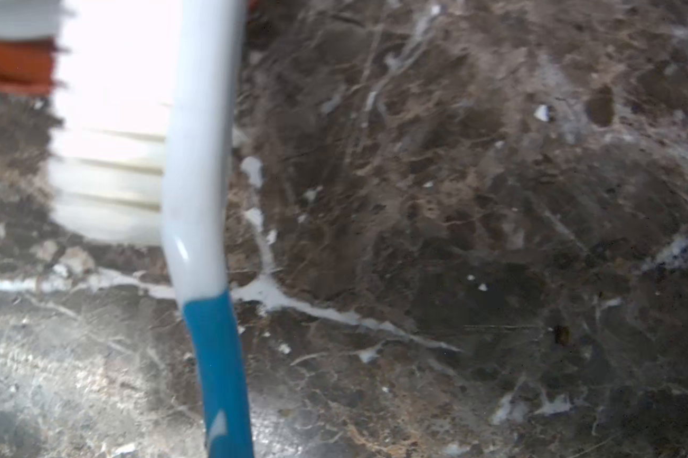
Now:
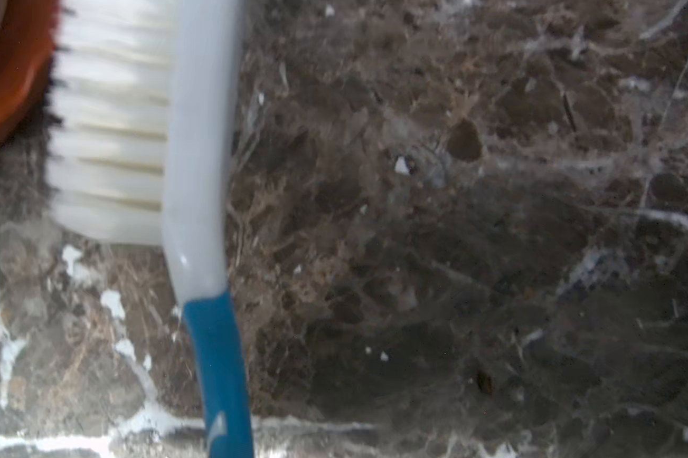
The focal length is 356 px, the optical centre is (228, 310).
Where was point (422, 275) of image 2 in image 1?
[533, 221]
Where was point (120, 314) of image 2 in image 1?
[257, 183]
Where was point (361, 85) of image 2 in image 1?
[526, 25]
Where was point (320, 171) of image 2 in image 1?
[470, 96]
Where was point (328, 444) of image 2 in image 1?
[414, 355]
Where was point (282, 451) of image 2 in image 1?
[372, 353]
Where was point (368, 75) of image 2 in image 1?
[535, 17]
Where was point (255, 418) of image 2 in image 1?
[356, 316]
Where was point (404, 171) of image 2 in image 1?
[543, 119]
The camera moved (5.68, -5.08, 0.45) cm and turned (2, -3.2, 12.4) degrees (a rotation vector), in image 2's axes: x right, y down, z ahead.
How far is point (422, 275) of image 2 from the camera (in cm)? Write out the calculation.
Match in image 1: (533, 221)
Lens distortion: small
Corrected for the turn = (533, 221) rotated by (-2, 3.2, -12.4) degrees = (539, 162)
Parallax in x = 539 − 422 = 117 px
Pixels from centre = 539 − 228 = 311 px
Depth = (focal length × move right − pixels from centre × move ahead) / parallax = (356 × 5.68 − 311 × 0.45) / 117 = (2022.08 − 139.95) / 117 = 1882.13 / 117 = 16.1 cm
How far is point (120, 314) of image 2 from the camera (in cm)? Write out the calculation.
Match in image 1: (257, 183)
Lens distortion: small, but non-square pixels can throw off triangulation
Estimated depth ≈ 15.3 cm
